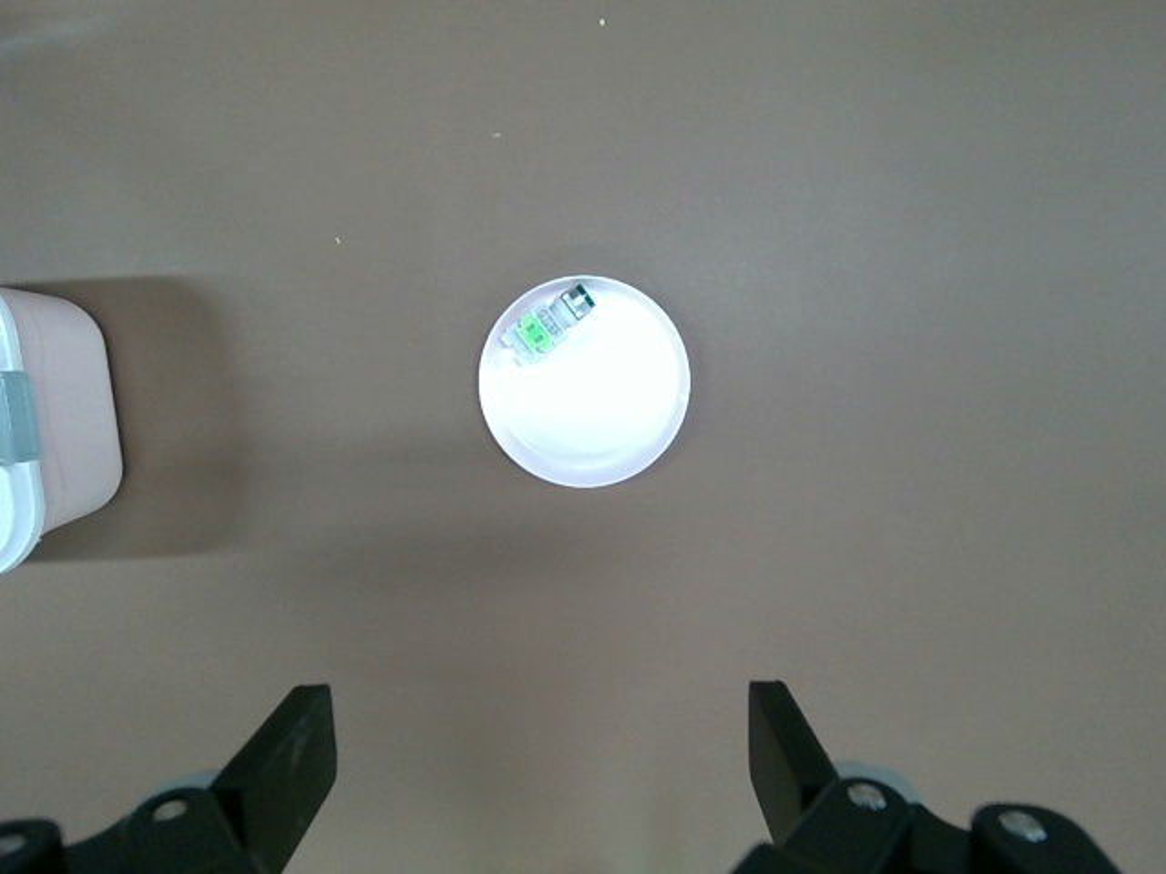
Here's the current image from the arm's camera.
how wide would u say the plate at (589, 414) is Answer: Approximately 0.182 meters.
